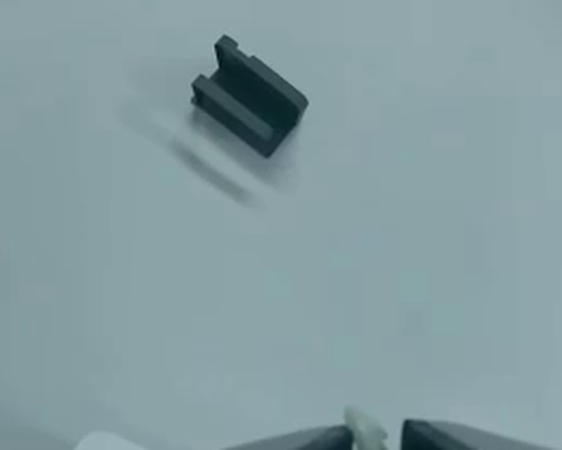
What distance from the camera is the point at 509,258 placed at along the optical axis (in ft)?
2.076

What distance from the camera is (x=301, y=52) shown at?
0.606 m

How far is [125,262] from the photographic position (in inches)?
22.79

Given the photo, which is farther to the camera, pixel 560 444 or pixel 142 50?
pixel 560 444

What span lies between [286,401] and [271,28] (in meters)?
0.734

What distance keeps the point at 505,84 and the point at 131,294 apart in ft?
3.060

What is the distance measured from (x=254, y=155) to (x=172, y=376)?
437mm

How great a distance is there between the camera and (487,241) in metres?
0.628

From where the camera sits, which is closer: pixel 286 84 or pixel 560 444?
pixel 286 84

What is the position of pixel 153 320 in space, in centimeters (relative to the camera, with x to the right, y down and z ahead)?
(-23.8, 16.7, 58.0)

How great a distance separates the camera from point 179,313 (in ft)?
1.914

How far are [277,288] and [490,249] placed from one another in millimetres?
486

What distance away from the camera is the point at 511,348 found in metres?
0.631

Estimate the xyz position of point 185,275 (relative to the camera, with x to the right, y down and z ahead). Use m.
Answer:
(-0.173, 0.087, 0.586)

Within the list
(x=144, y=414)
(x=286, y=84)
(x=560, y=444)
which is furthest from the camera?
(x=560, y=444)

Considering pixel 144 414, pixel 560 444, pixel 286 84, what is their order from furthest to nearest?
pixel 560 444, pixel 144 414, pixel 286 84

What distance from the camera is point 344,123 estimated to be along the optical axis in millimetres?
610

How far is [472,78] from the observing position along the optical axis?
24.91 inches

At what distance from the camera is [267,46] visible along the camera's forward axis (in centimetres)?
60.2

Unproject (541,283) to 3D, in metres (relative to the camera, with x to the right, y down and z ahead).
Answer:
(0.662, 0.140, 0.640)

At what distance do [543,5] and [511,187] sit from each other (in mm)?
610

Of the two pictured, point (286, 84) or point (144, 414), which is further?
point (144, 414)
